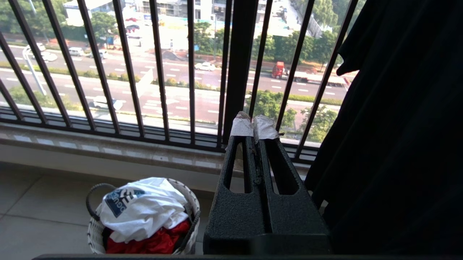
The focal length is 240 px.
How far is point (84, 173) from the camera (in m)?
1.29
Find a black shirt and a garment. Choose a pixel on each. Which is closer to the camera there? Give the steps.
Black shirt: at (398, 144), depth ≈ 41.0 cm
Garment: at (145, 209), depth ≈ 76.7 cm
Compare the depths: 41.0 < 76.7
Closer: black shirt
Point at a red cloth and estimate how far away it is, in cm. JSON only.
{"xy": [152, 243], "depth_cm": 75.1}
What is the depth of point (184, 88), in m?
1.01
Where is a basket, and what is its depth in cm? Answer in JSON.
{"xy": [96, 234], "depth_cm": 81.8}
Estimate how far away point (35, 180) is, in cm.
130.0
